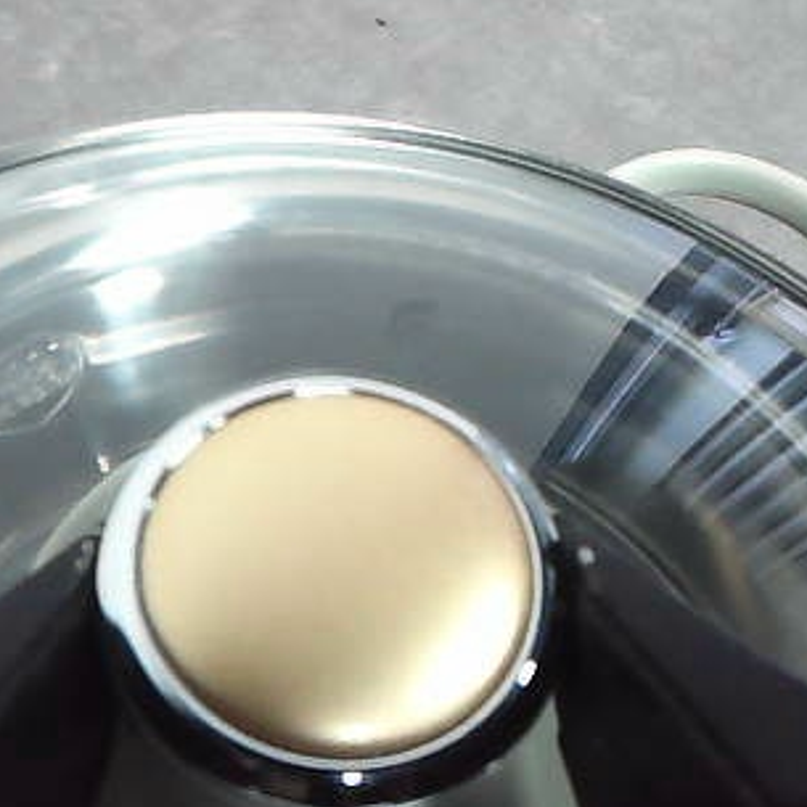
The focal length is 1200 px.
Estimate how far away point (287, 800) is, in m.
0.095
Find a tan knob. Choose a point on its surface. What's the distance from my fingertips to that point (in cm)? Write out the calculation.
Where the fingertips would meet: at (331, 559), depth ≈ 13.3 cm
Tan knob: at (339, 578), depth ≈ 10.5 cm
Ahead = object depth - fingertip depth = 10.5 - 13.3 = -2.8 cm
Right of the fingertips ≈ 0.1 cm
Down from the fingertips ≈ -0.4 cm
Total distance = sqrt(ahead^2 + right^2 + down^2) = sqrt((-2.8)^2 + 0.1^2 + (-0.4)^2) = 2.8 cm
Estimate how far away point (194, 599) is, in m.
0.104
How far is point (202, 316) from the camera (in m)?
0.182
